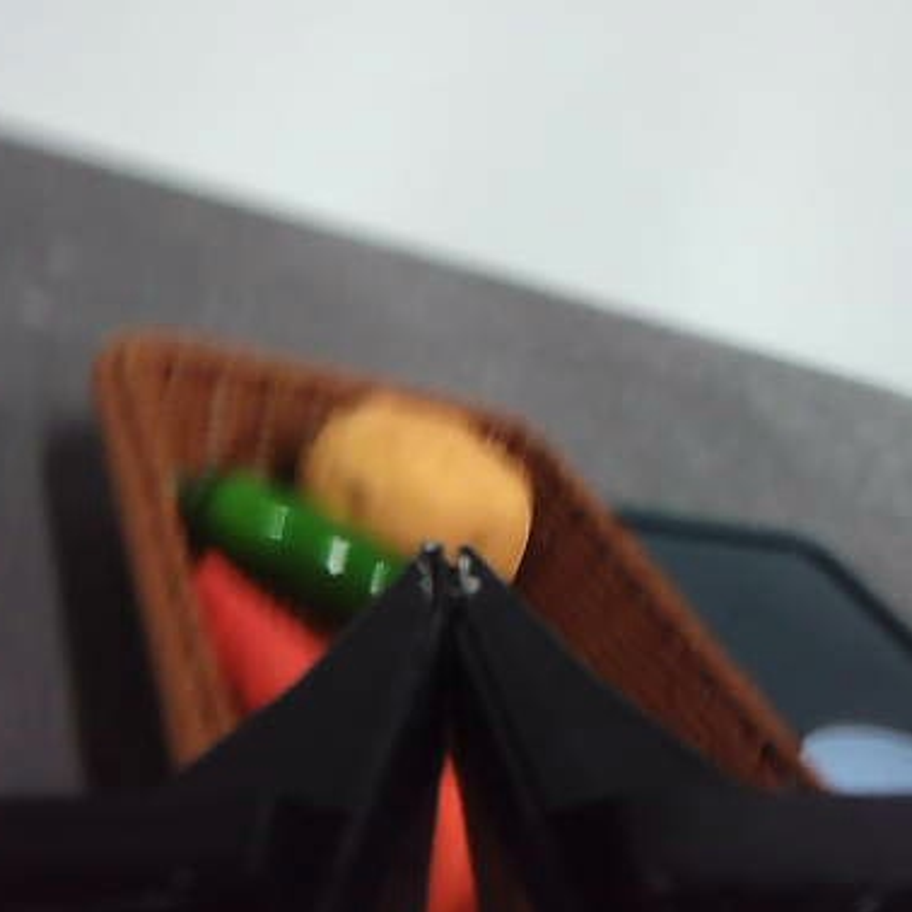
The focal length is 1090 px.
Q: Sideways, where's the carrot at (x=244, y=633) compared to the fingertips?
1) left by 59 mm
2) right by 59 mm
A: 1
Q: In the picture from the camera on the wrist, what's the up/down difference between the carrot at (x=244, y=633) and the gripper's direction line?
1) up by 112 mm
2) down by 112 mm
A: 2
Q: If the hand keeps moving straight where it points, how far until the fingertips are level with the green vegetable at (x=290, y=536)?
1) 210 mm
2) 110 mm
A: 1
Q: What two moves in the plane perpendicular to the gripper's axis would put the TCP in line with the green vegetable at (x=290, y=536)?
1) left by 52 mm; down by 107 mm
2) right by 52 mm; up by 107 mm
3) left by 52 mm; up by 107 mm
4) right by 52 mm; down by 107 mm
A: 1
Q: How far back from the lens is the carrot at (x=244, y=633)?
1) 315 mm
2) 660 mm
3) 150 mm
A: 1
